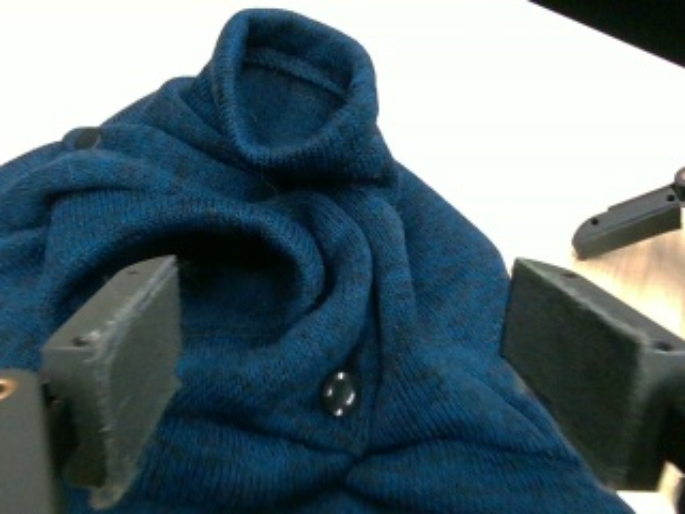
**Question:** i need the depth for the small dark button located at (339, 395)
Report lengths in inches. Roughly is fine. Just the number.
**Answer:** 5

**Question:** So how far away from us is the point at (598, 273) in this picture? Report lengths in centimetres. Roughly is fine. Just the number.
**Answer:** 23

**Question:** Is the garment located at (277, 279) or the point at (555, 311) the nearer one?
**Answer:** point at (555, 311)

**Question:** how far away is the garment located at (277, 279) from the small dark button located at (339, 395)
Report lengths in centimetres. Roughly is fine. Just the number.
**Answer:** 4

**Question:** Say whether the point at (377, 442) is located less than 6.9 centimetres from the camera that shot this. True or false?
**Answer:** False.

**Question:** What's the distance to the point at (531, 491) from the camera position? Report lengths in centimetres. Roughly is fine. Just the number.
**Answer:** 13

